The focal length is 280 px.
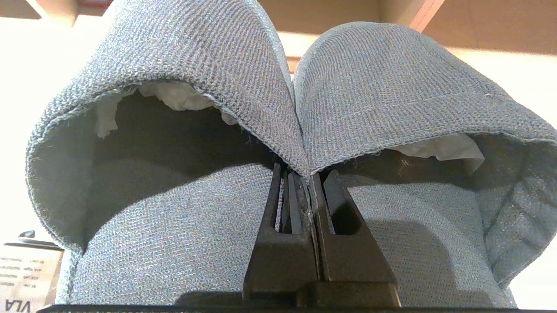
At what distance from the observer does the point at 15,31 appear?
2.264 ft

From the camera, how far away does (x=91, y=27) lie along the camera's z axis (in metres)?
0.689

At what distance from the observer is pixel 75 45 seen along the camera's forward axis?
694 mm

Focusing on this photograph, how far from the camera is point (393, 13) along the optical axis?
0.641 m

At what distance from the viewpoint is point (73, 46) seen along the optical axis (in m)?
0.700

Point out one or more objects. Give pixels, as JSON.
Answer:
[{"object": "slippers", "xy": [209, 78]}]
